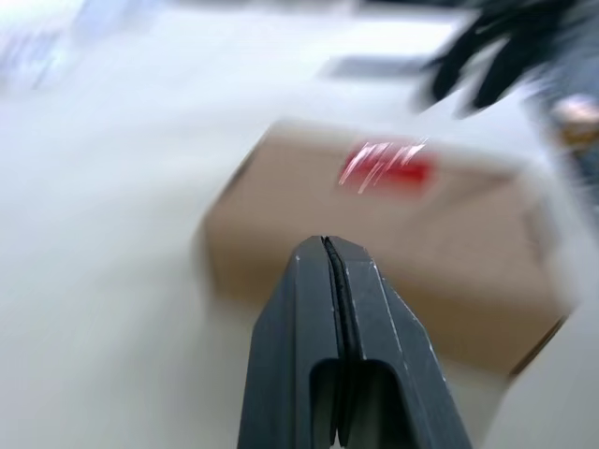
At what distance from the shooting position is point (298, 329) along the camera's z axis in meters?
0.059

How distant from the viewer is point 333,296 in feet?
0.219

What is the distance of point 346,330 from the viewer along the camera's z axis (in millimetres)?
61

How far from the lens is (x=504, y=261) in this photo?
0.151m

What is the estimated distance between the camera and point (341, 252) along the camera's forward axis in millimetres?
76

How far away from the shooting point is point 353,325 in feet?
0.200

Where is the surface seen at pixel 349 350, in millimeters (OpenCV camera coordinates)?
(8, 20, 58)

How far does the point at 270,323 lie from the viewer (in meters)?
0.066

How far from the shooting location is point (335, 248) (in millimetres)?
78

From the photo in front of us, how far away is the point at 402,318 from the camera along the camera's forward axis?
64mm
